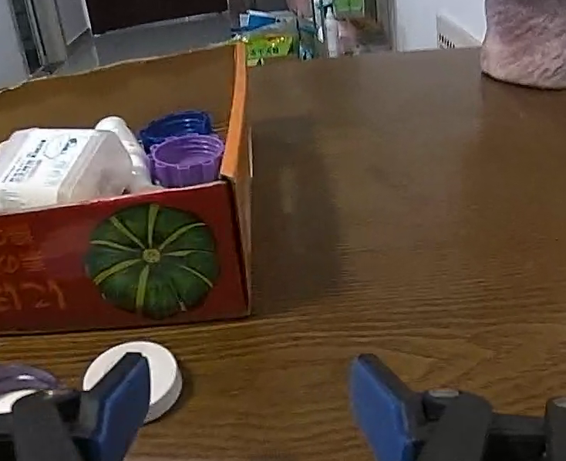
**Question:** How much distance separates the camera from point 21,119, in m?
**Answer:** Looks like 0.412 m.

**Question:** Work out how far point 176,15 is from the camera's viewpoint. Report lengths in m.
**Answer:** Maybe 4.370 m.

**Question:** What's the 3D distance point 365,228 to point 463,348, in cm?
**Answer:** approx 9.9 cm

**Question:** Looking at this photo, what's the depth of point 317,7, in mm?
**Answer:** Close to 2085 mm.

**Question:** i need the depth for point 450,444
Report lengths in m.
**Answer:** Depth: 0.079 m.

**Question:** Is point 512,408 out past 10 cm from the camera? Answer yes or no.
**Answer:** yes

